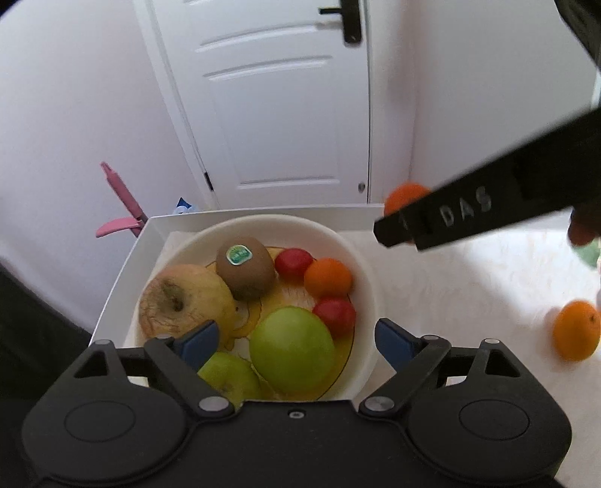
which nearer the surface at (x=234, y=364) vs the surface at (x=221, y=428): the surface at (x=221, y=428)
estimated depth of the surface at (x=351, y=169): 117.9 centimetres
the surface at (x=368, y=64) depth estimate: 80.6 centimetres
the surface at (x=443, y=132) ↔ the surface at (x=221, y=428) distance: 91.2 centimetres
depth offset the surface at (x=443, y=132) relative to the surface at (x=413, y=346): 61.5 centimetres
